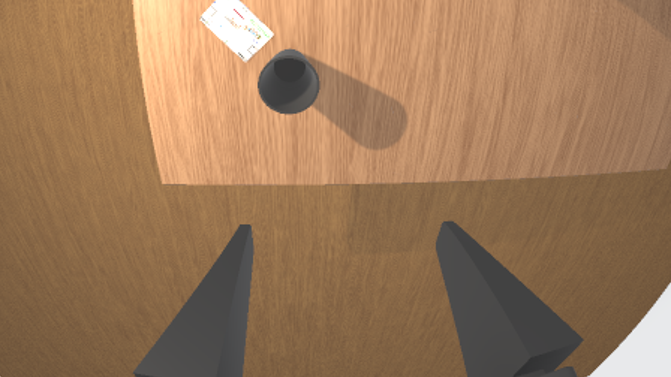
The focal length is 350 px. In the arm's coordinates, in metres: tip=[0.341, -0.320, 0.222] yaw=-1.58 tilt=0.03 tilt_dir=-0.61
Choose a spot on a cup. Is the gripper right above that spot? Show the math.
Cup: pixel (288, 83)
Where the gripper would land: (316, 76)
Offset right in the picture ≈ -0.032 m
Offset up in the picture ≈ -0.032 m
Picture right, in the arm's axes = (cos(yaw), sin(yaw)) = (cos(-1.58), sin(-1.58)) = (-0.009, -1.000)
Picture up, in the arm's axes = (-sin(yaw), cos(yaw)) = (1.000, -0.009)
Move = offset right × picture right + offset up × picture up = -0.032 × (-0.009, -1.000) + (-0.032) × (1.000, -0.009) = (-0.032, 0.032) m
New position = tip + move = (0.341, -0.320) + (-0.032, 0.032) = (0.309, -0.288) m
Distance to move = √((-0.032)² + 0.032²) = 0.045 m
Lined up (within 0.02 m)? 0.045 ≥ 0.02, so no
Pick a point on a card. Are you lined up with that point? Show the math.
Card: pixel (235, 26)
Where the gripper would land: (316, 76)
Offset right in the picture ≈ -0.098 m
Offset up in the picture ≈ 0.045 m
Picture right, in the arm's axes = (cos(yaw), sin(yaw)) = (cos(-1.58), sin(-1.58)) = (-0.009, -1.000)
Picture up, in the arm's axes = (-sin(yaw), cos(yaw)) = (1.000, -0.009)
Move = offset right × picture right + offset up × picture up = -0.098 × (-0.009, -1.000) + 0.045 × (1.000, -0.009) = (0.046, 0.098) m
New position = tip + move = (0.341, -0.320) + (0.046, 0.098) = (0.387, -0.222) m
Distance to move = √(0.046² + 0.098²) = 0.108 m
Lined up (within 0.02 m)? 0.108 ≥ 0.02, so no
